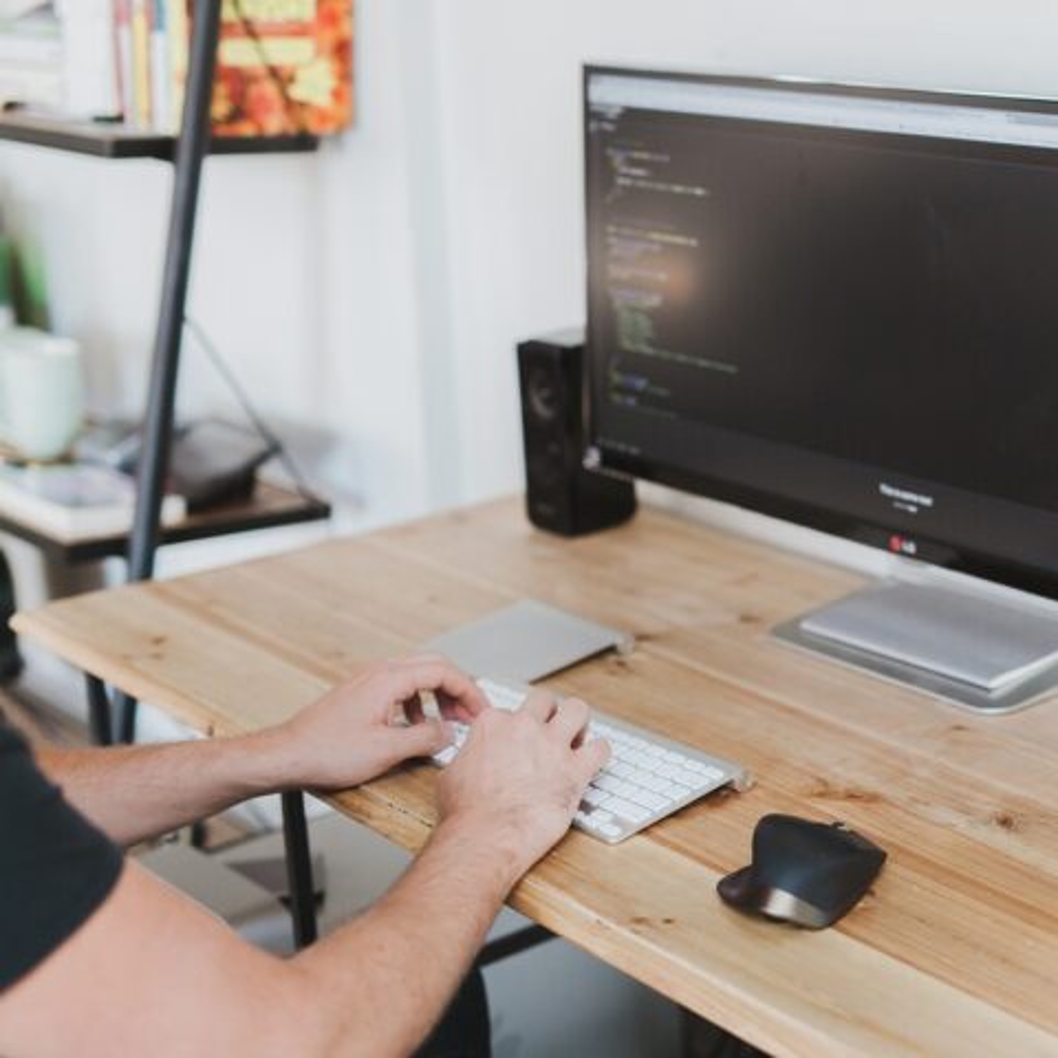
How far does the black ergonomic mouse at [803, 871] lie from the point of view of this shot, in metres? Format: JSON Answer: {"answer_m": 2.149}
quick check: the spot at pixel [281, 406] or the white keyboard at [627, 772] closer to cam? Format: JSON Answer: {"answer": "white keyboard at [627, 772]"}
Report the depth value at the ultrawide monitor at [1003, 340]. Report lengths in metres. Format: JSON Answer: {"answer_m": 2.470}
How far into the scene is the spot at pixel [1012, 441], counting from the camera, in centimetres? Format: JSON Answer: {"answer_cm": 249.2}
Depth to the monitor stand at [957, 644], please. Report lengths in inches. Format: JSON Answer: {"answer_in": 102.2}
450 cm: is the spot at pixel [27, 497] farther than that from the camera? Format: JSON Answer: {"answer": false}
